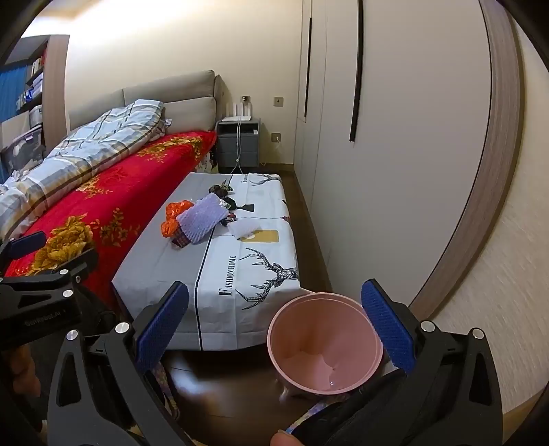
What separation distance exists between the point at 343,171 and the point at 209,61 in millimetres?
1655

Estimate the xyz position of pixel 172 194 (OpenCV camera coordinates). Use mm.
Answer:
(-434, -131, 816)

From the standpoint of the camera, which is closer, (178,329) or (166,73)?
(178,329)

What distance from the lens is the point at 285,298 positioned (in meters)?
0.46

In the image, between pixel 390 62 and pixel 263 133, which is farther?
pixel 263 133

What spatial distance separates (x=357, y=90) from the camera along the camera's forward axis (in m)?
0.49

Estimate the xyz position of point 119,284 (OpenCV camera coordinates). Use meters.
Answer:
(-0.387, 0.149, 0.408)

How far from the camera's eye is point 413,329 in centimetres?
6.5

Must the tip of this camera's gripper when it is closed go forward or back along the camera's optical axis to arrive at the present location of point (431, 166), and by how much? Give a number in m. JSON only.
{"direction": "forward", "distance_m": 0.141}

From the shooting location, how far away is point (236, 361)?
0.57 meters

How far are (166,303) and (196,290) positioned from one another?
378 millimetres

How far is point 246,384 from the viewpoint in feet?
1.67

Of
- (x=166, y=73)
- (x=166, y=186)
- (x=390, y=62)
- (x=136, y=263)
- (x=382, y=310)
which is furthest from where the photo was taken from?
(x=166, y=73)

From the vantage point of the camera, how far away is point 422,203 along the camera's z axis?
0.987 ft

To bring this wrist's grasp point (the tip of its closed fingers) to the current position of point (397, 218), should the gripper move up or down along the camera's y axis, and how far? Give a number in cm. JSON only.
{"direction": "up", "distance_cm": 5.1}

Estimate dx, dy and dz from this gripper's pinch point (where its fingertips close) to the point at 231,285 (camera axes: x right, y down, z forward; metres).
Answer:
(-0.096, 0.096, 0.319)

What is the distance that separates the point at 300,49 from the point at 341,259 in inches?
70.79

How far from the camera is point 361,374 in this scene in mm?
355

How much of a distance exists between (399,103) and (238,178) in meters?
0.78

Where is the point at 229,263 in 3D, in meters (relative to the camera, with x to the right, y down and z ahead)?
(-0.110, 0.095, 0.507)

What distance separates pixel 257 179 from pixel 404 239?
737 mm

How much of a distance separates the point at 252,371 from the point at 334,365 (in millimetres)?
255

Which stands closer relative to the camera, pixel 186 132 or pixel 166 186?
pixel 166 186

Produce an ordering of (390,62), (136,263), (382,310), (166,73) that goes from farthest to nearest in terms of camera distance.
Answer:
(166,73), (136,263), (390,62), (382,310)

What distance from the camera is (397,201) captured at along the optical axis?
1.251 ft

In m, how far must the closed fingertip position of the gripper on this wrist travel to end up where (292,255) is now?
0.42

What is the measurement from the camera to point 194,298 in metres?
0.42
